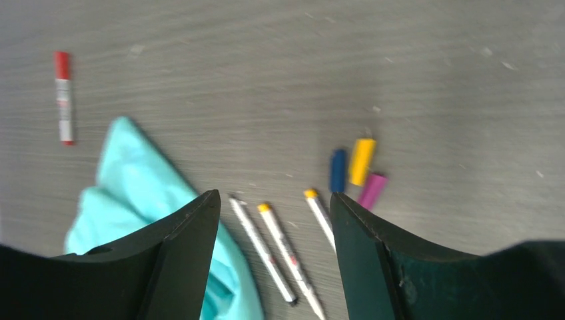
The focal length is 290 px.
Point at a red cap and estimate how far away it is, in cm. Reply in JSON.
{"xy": [61, 56], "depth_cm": 41.9}
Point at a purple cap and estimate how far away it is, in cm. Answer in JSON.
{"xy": [375, 183], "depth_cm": 24.5}
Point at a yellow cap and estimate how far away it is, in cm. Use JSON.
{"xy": [310, 193], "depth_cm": 27.3}
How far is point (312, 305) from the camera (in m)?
0.285
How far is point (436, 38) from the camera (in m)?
0.224
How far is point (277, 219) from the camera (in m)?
0.300
